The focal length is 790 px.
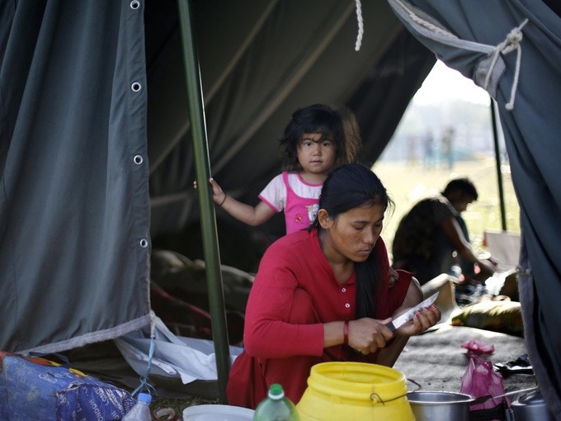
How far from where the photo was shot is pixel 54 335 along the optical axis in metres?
3.42

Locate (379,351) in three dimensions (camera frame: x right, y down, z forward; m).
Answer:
(0.40, 0.57, 3.20)

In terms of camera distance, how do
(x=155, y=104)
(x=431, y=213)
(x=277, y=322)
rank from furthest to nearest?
(x=431, y=213) → (x=155, y=104) → (x=277, y=322)

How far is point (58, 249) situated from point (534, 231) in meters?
1.98

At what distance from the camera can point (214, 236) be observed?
10.8ft

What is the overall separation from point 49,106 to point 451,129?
25.5 meters

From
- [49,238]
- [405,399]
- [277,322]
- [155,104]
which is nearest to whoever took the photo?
[405,399]

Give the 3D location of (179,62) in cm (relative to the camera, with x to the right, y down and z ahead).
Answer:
(-58, -85, 452)

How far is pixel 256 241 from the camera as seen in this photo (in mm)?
5248

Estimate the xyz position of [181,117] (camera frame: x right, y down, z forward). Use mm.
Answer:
(-588, -553, 4706)

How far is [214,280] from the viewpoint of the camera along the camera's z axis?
3.31 m

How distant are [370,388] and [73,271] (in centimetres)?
161

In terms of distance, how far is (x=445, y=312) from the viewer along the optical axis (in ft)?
17.1

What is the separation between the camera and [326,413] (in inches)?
93.7

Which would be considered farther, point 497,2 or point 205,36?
point 205,36

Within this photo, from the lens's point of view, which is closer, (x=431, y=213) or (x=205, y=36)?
(x=205, y=36)

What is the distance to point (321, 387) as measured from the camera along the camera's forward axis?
2.41 metres

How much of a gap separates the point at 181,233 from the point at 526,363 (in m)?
2.24

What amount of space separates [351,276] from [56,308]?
1305mm

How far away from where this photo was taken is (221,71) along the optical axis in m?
4.81

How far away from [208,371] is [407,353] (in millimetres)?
1231

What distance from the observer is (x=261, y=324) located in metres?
2.85

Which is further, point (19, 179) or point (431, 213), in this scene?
point (431, 213)
